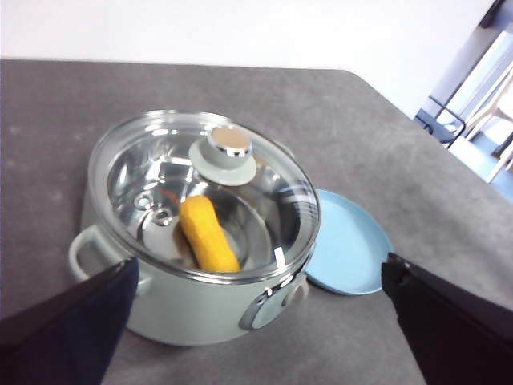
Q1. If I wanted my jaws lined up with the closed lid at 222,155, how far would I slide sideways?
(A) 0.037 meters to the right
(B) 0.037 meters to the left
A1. B

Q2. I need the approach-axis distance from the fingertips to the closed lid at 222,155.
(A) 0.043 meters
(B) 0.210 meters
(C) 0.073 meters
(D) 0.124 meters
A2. B

